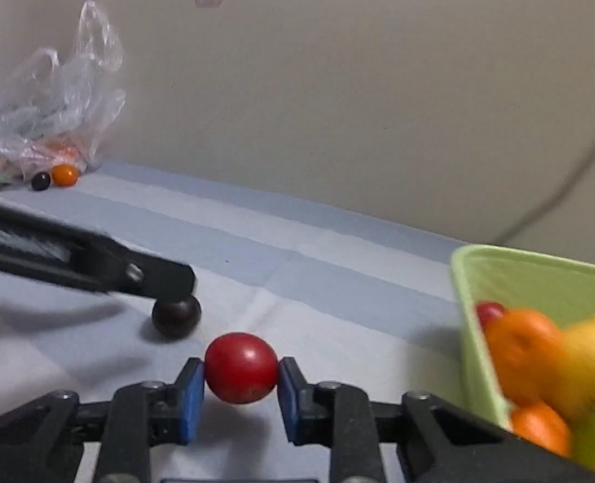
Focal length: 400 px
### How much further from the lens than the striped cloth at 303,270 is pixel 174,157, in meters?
Roughly 0.194 m.

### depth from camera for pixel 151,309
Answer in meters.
Roughly 0.232 m.

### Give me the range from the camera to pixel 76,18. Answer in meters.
Roughly 0.449 m.

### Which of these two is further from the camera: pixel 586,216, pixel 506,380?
Pixel 586,216.

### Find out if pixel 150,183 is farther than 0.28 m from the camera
Yep.

